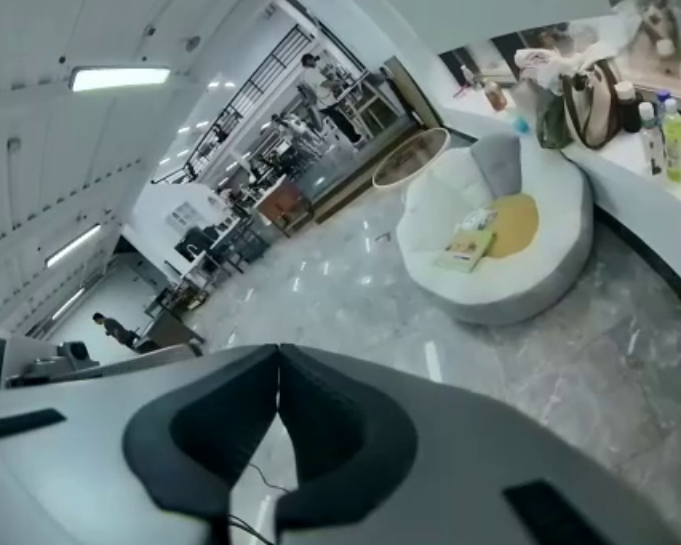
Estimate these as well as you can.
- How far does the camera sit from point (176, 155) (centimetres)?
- 381 centimeters
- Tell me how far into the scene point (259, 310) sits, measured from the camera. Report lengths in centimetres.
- 273 centimeters
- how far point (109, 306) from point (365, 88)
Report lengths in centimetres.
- 653 centimeters
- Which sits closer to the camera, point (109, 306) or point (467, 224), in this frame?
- point (467, 224)
